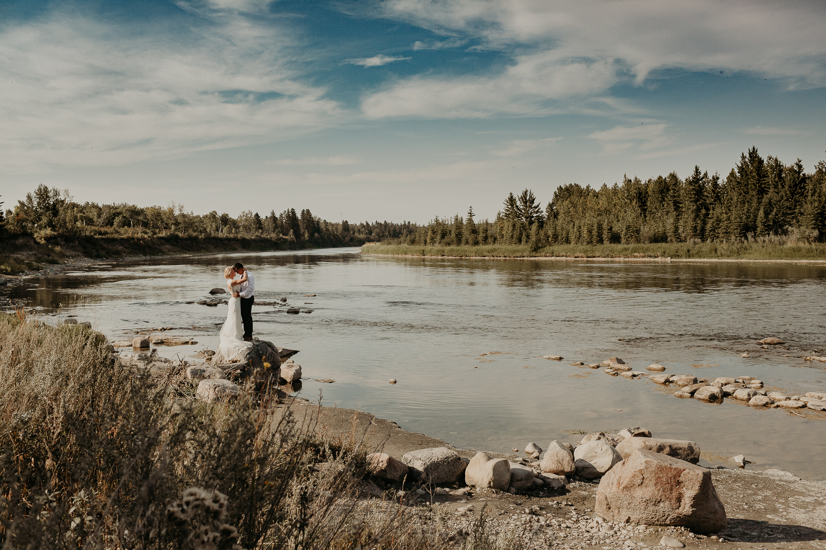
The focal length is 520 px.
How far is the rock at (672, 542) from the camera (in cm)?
537.1
